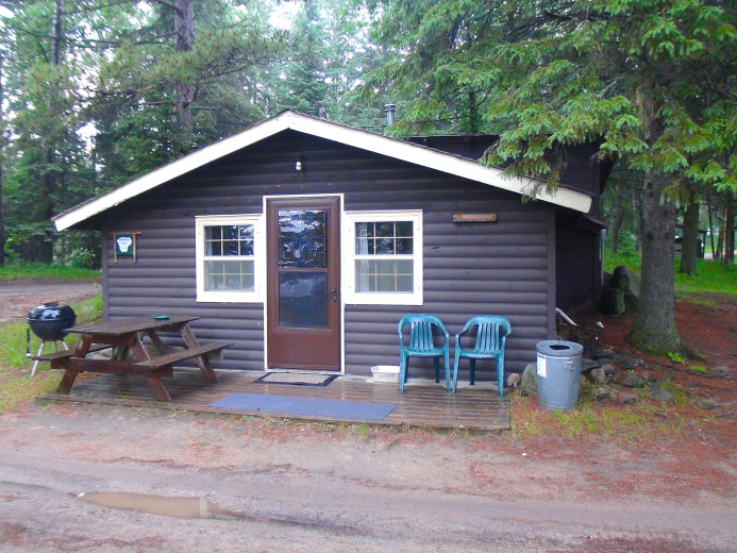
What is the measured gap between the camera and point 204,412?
623cm

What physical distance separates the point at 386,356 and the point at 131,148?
9.55 meters

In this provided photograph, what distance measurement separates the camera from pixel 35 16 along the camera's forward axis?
2011cm

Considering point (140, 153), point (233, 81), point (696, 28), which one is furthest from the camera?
point (233, 81)

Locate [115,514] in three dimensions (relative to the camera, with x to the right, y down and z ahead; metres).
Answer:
(-1.72, 1.62, 4.00)

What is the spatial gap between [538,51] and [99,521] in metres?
7.20

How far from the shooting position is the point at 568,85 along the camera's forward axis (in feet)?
24.1

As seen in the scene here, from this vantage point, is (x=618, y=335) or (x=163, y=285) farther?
(x=618, y=335)

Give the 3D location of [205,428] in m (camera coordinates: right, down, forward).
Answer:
(-1.62, 1.51, 5.88)

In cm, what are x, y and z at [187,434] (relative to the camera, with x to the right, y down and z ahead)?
(-175, 153, 570)

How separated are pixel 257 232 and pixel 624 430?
4.90 m

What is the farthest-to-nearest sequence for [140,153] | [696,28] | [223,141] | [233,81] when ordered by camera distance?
[233,81] > [140,153] > [223,141] > [696,28]

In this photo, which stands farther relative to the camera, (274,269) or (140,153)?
(140,153)

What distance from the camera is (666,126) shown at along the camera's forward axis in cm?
673

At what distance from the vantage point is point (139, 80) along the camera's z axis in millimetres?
13248

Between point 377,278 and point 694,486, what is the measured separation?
4116 mm

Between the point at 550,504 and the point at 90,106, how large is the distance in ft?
42.9

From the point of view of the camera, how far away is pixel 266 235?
25.6 feet

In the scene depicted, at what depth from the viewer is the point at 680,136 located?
6.12 metres

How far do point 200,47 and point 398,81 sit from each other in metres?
5.55

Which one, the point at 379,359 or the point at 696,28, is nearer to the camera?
the point at 696,28

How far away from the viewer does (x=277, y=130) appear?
284 inches

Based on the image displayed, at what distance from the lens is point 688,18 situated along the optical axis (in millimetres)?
6410
